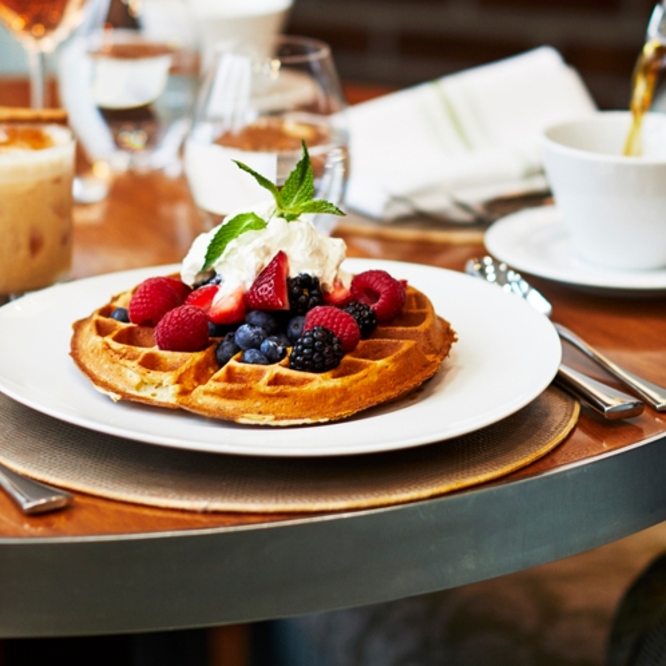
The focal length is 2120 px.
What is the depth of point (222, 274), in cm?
96.4
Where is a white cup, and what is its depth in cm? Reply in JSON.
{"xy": [639, 186], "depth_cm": 111.0}
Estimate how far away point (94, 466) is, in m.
0.90
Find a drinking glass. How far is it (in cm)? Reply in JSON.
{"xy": [133, 71], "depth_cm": 130.5}
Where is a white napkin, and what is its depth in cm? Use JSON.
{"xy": [459, 135], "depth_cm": 135.7}
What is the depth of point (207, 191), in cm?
117.2
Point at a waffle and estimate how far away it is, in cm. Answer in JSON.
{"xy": [264, 383], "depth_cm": 90.8}
